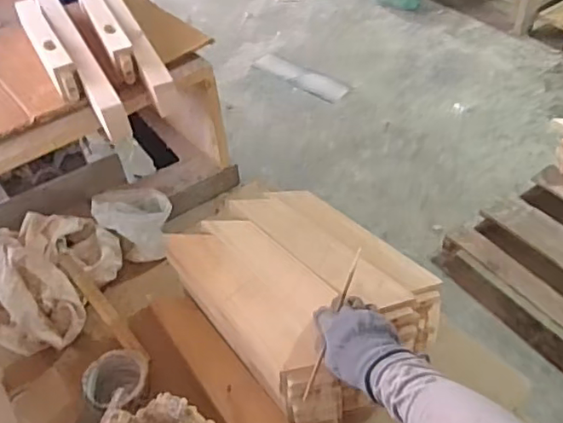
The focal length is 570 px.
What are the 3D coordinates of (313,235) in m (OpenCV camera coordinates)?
(0.043, 0.033, 0.770)

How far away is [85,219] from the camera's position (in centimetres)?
90.5

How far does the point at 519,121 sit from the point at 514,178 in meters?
0.419

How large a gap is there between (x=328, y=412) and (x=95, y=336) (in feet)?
1.213

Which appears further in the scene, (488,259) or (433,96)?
(433,96)

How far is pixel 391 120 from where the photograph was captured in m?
2.208

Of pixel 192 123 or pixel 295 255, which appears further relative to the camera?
pixel 192 123

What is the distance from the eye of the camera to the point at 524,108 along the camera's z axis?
2.246 metres

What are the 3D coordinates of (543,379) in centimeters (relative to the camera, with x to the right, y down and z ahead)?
(69.6, 44.6, 146.7)

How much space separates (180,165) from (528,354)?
105.7 cm

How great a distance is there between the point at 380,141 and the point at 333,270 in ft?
4.880

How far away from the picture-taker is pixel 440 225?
5.980 ft

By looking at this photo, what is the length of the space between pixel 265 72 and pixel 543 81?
1185mm

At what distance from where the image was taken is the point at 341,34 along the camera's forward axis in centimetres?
263.8

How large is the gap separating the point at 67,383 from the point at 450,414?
57.2 centimetres

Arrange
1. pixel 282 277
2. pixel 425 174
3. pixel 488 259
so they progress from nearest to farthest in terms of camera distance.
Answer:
pixel 282 277 → pixel 488 259 → pixel 425 174

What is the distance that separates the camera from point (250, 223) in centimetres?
79.6

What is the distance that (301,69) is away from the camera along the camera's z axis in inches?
97.74

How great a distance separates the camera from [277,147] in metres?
2.182

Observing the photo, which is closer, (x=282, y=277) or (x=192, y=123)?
(x=282, y=277)

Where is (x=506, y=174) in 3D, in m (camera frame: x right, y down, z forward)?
(0.777, -0.128, 1.926)

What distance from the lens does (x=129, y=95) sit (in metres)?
0.838

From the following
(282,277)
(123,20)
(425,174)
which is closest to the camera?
(282,277)
